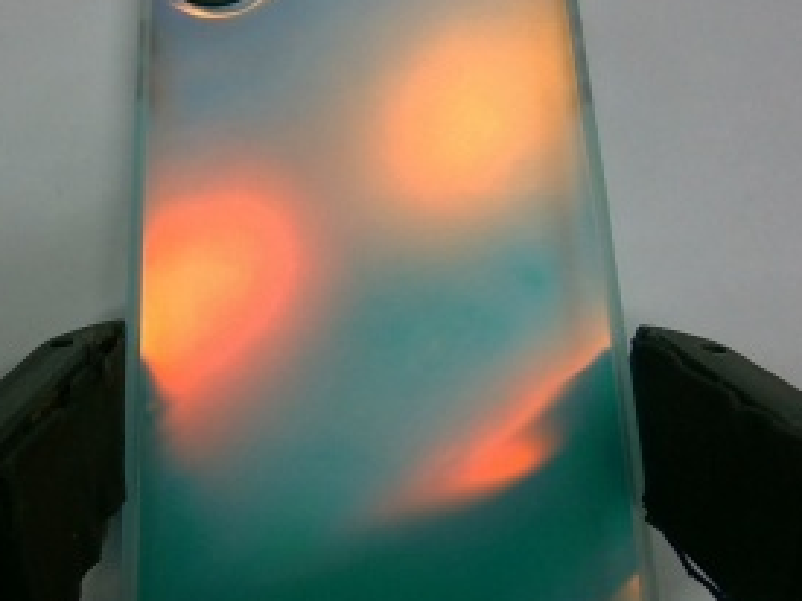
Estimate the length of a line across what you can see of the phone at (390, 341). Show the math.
Actual size ≈ 6.8 cm
Endpoints: (135, 341), (622, 341)
Size in pixels = 622 − 135 = 487 px
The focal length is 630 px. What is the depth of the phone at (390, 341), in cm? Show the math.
Distance from the camera = focal length × actual size ÷ size in pixels = 630 × 6.8 ÷ 487 = 8.8 cm
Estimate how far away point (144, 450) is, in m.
0.089
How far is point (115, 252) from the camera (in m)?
0.104
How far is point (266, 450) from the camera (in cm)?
8.7
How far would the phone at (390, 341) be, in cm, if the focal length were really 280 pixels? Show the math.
Distance from the camera = focal length × actual size ÷ size in pixels = 280 × 6.8 ÷ 487 = 3.9 cm
